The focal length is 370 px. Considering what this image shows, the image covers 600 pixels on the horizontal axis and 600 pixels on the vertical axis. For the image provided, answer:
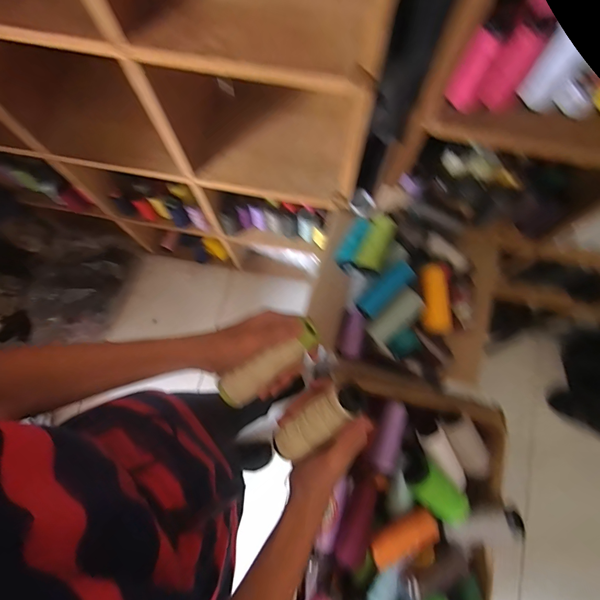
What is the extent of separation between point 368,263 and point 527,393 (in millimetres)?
1054

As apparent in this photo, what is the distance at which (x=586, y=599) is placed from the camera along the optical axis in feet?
3.881

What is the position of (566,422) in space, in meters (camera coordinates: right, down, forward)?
(0.936, 0.429, 1.290)

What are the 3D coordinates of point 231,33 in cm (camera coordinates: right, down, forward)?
(-9.2, -36.2, 49.7)

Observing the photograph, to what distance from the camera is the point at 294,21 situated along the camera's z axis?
49.4cm

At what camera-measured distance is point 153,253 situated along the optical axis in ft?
4.513

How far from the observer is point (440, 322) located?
627mm

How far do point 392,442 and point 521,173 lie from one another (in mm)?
553

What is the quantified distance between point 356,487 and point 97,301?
1057 millimetres

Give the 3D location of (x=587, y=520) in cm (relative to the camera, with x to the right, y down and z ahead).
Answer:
(98.3, 75.6, 125.5)

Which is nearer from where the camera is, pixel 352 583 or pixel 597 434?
pixel 352 583

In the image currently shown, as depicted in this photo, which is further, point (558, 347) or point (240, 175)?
point (558, 347)

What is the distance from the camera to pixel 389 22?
0.430 metres

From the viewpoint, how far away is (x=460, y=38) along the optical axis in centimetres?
41.5

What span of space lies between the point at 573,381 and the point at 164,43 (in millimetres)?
1493

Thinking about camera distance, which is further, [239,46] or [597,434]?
[597,434]

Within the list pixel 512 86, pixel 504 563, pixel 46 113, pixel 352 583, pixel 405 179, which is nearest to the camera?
pixel 512 86

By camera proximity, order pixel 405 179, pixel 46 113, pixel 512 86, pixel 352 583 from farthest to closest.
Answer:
pixel 46 113, pixel 405 179, pixel 352 583, pixel 512 86

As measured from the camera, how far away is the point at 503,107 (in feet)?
1.654

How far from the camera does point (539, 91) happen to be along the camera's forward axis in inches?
18.82

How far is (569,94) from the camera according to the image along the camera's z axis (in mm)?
478

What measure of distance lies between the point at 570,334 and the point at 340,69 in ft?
4.086

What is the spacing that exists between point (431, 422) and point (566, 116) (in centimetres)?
47.8
